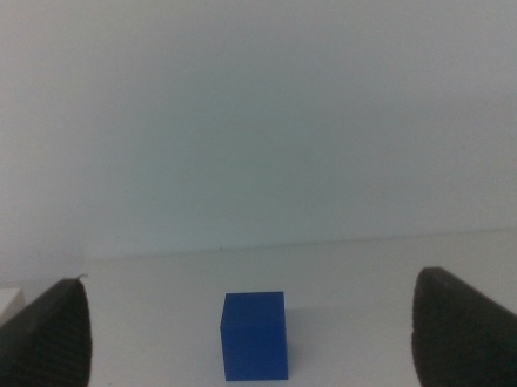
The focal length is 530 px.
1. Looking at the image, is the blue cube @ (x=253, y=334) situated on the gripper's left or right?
Right, as far as I can tell.
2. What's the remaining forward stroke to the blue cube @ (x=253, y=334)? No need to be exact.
Looks like 0.24 meters.
